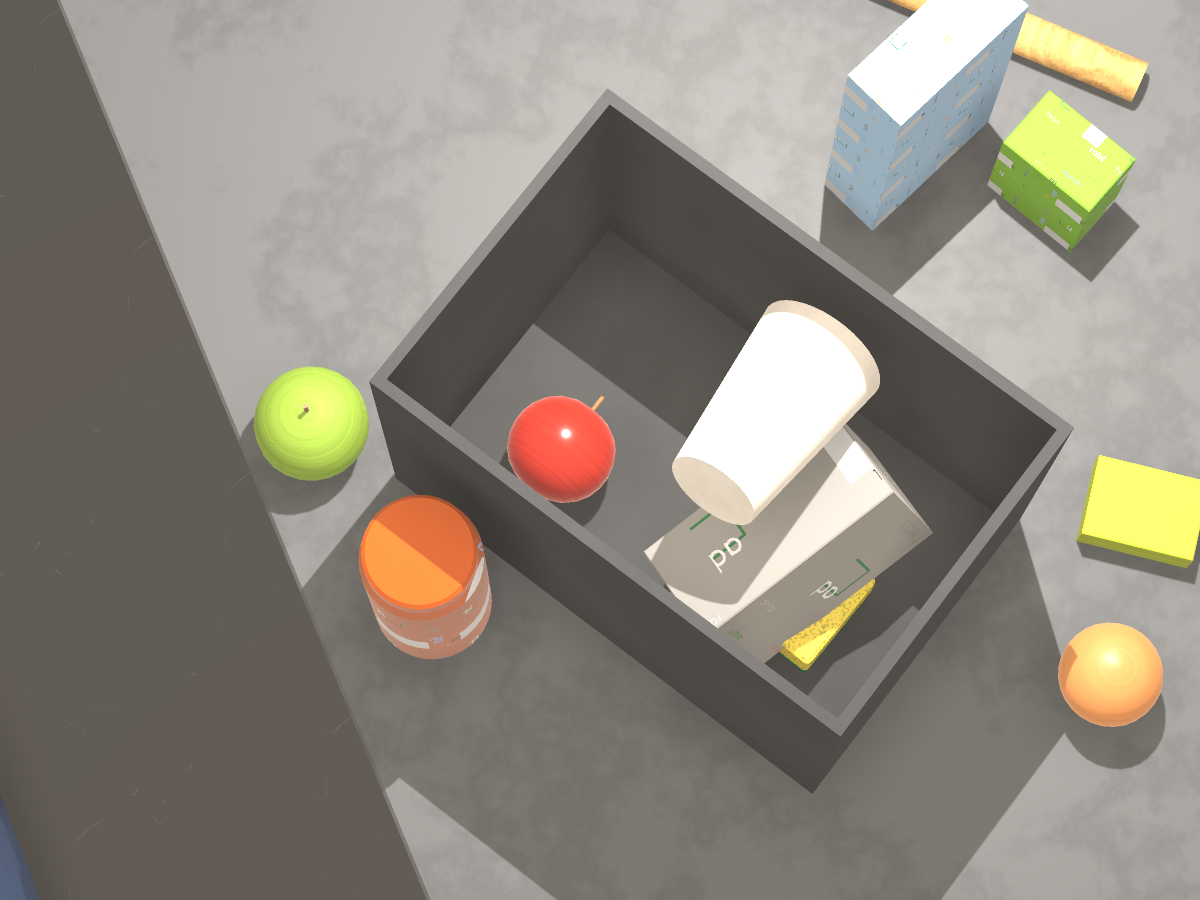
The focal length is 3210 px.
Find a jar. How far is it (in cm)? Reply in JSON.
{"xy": [426, 576], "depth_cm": 169.4}
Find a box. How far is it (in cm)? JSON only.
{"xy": [1060, 170], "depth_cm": 181.8}
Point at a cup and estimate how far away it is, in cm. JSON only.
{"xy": [774, 410], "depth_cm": 168.3}
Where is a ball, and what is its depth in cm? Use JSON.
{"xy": [1110, 674], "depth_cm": 177.1}
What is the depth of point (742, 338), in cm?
187.3
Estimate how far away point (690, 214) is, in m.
1.750
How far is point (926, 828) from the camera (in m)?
1.809
